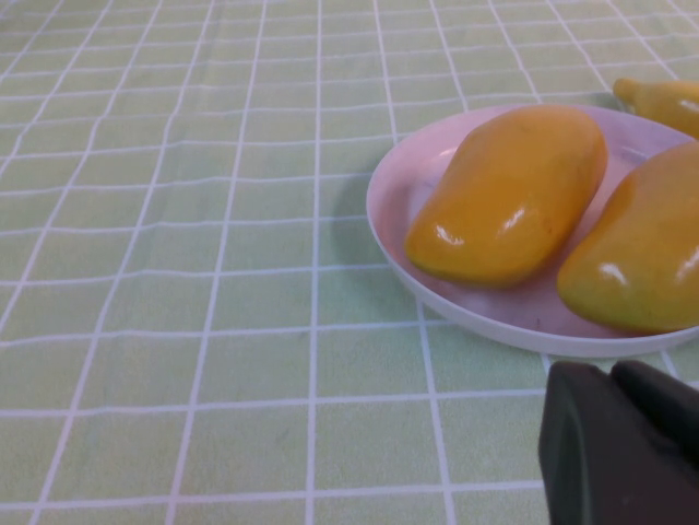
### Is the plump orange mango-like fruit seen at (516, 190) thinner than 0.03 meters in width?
Nope

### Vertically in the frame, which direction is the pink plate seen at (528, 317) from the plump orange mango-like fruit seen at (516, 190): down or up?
Down

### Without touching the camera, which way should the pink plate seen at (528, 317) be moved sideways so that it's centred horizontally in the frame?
Left

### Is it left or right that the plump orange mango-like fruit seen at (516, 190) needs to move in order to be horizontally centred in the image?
Left

